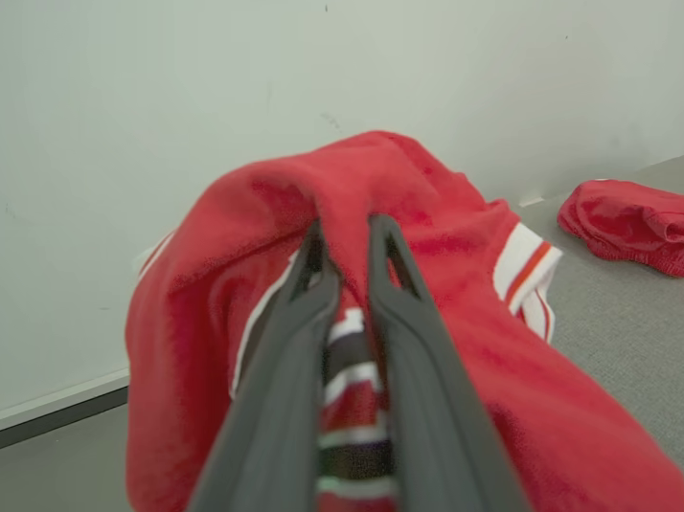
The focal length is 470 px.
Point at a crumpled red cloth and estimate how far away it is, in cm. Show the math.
Location: (644, 226)
Edge pixels: (638, 262), (656, 188)
Apparent size = √((656 − 638)² + (262 − 188)²) = 76 px
Physical size ≈ 8.9 cm
Depth = focal length × physical size ÷ apparent size = 470 × 8.9 ÷ 76 = 55.0 cm
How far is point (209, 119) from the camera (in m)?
0.628
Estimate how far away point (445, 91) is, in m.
0.834
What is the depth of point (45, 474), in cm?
64.3
